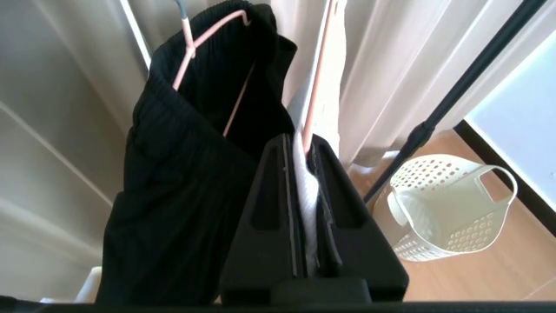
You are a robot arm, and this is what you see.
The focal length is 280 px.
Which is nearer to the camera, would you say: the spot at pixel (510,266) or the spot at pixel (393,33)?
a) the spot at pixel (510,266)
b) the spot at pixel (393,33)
b) the spot at pixel (393,33)
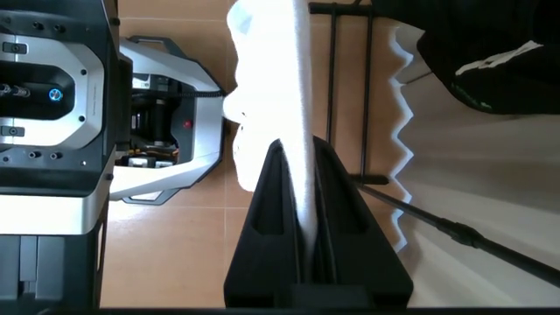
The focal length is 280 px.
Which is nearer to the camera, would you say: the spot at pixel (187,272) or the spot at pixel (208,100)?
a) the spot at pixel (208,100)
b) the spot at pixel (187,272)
a) the spot at pixel (208,100)
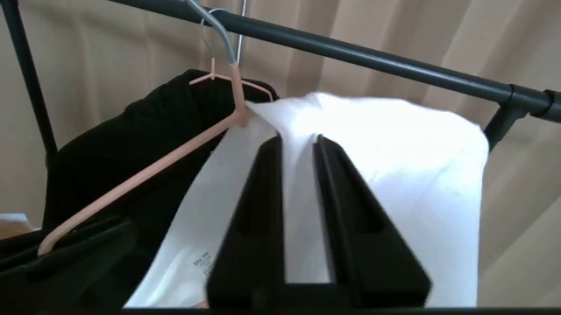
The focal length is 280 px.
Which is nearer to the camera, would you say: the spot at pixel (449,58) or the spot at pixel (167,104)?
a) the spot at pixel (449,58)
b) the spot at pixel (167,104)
b) the spot at pixel (167,104)
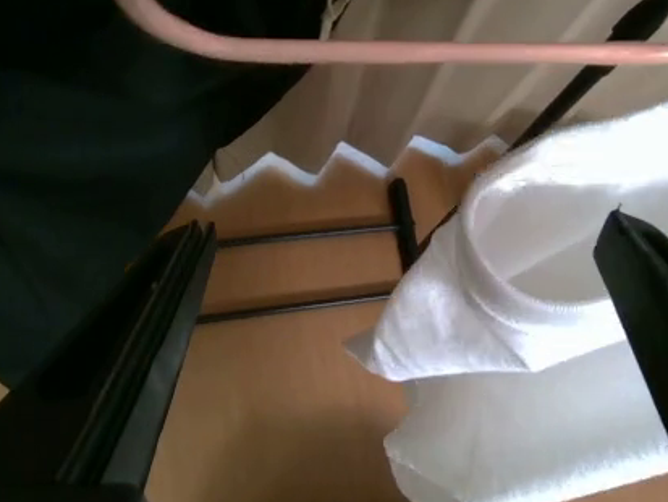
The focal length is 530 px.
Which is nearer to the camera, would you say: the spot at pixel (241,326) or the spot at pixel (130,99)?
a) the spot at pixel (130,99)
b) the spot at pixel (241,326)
a) the spot at pixel (130,99)
